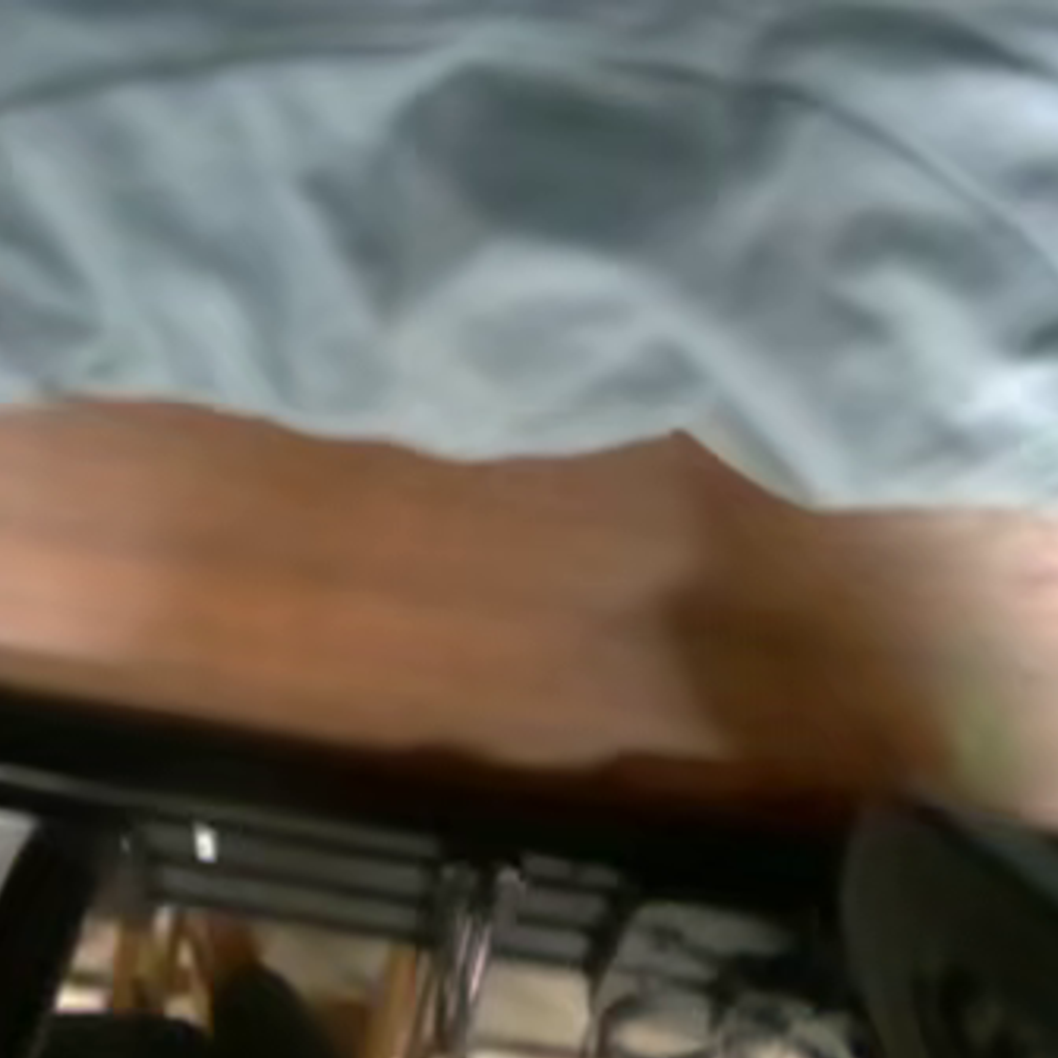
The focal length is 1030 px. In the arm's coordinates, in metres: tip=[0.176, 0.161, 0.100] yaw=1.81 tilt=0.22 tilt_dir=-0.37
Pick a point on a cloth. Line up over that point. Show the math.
Cloth: pixel (977, 250)
Going straight down, the gripper lands at: (478, 463)
Gap right in the picture ≈ 0.070 m
Gap up in the picture ≈ 0.037 m
Picture right, in the arm's axes = (cos(yaw), sin(yaw)) = (cos(1.81), sin(1.81)) = (-0.237, 0.972)
Picture up, in the arm's axes = (-sin(yaw), cos(yaw)) = (-0.972, -0.237)
Move = gap right * picture right + gap up * picture up = 0.070 * (-0.237, 0.972) + 0.037 * (-0.972, -0.237) = (-0.053, 0.059) m
New position = tip + move = (0.176, 0.161) + (-0.053, 0.059) = (0.123, 0.220) m
Distance to move = sqrt((-0.053)^2 + 0.059^2) = 0.079 m
Lined up to begin with (within 0.02 m)? 0.079 >= 0.02, so no
